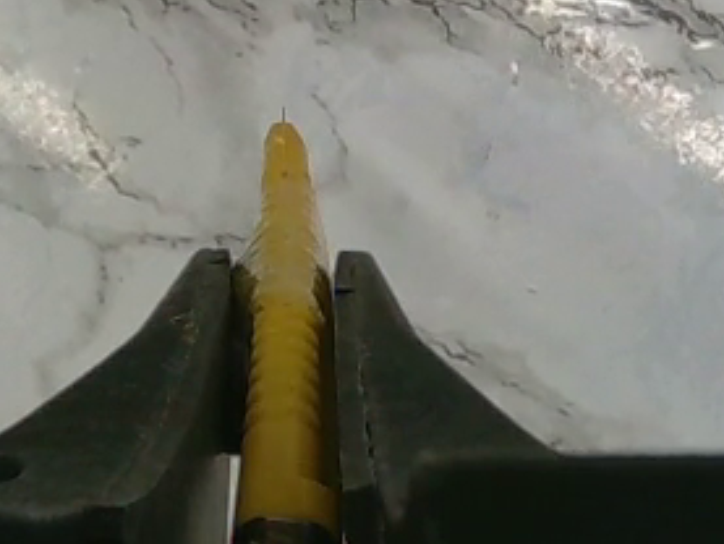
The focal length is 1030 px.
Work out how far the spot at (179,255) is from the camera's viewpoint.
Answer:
Depth: 26.1 centimetres.
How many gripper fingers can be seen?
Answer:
Two gripper fingers can be seen.
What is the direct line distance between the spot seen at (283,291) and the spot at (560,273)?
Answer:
Best guess: 14.0 centimetres.
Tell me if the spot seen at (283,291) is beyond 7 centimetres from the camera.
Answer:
yes
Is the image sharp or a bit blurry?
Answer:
A bit blurry and grainy.
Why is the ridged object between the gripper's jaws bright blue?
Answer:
The ridged object between the jaws is yellow, not blue.
